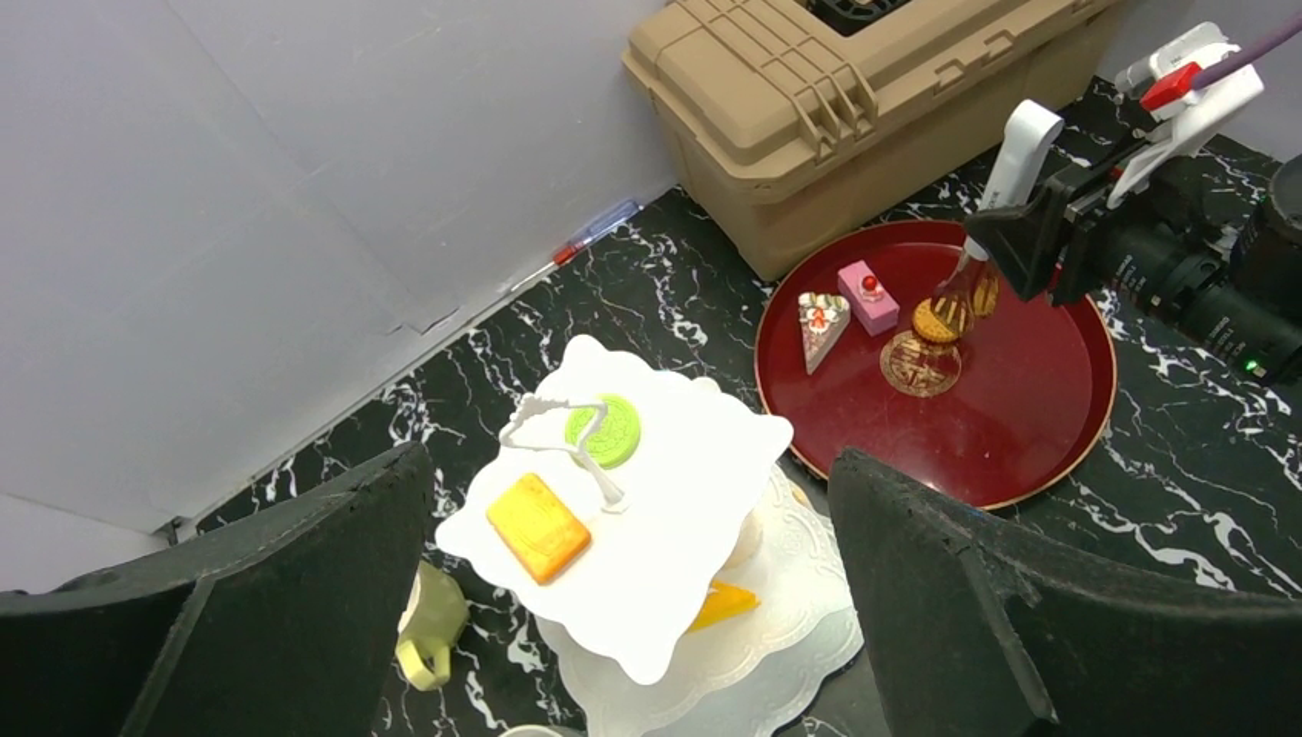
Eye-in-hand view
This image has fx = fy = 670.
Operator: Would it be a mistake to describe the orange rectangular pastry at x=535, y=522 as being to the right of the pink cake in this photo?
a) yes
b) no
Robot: a) yes
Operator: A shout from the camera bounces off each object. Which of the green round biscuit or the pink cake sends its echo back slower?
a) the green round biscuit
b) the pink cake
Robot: b) the pink cake
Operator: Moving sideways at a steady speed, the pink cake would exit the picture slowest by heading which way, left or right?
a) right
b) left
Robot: b) left
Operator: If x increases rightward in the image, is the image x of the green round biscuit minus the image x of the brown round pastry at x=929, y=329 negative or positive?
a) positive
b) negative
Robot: b) negative
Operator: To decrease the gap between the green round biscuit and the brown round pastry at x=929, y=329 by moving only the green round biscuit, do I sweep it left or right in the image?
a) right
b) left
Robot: a) right
